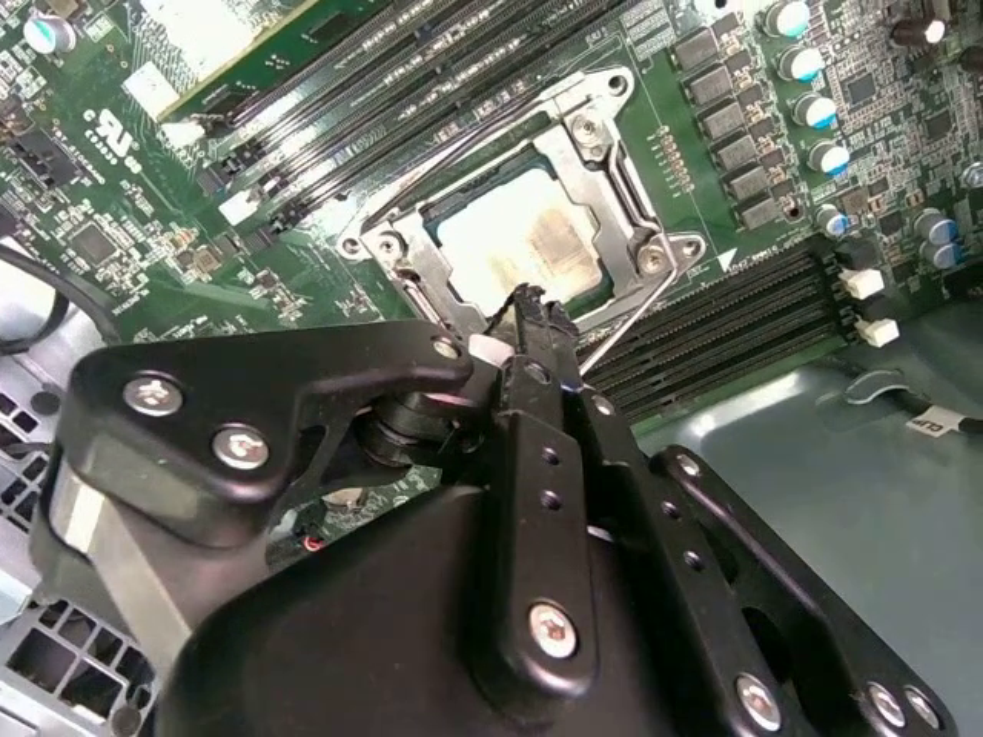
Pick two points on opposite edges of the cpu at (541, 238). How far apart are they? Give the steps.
Real span ~ 4.6 cm
Endpoints: (451, 276), (590, 218)
Span in pixels = sqrt((590 - 451)**2 + (276 - 218)**2) = 151 px
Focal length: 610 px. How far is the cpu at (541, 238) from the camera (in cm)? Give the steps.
Distance from the camera = focal length * real span / span in pixels = 610 * 4.6 / 151 = 18.6 cm
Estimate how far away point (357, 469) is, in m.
0.104
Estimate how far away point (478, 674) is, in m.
0.061
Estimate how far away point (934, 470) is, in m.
0.169
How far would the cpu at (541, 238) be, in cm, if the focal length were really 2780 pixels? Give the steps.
Distance from the camera = focal length * real span / span in pixels = 2780 * 4.6 / 151 = 84.7 cm
